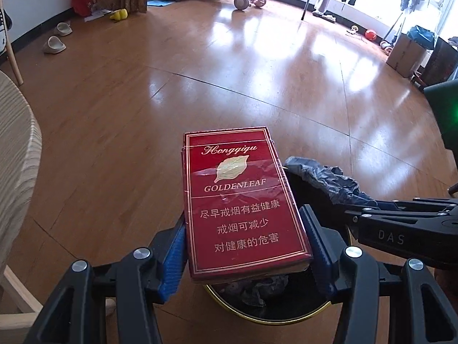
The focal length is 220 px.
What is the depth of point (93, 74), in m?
0.822
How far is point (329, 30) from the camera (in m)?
1.991
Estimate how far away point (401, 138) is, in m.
0.999
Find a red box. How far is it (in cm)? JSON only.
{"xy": [245, 229], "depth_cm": 9.7}
